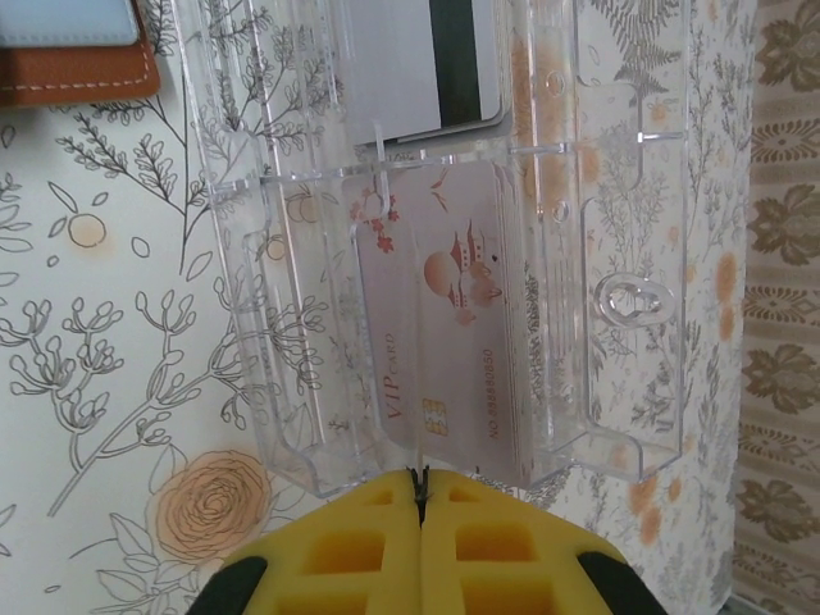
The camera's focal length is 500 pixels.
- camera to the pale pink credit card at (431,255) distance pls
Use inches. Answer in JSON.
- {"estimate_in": 5.3}
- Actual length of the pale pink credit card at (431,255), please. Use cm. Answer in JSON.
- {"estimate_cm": 8.6}
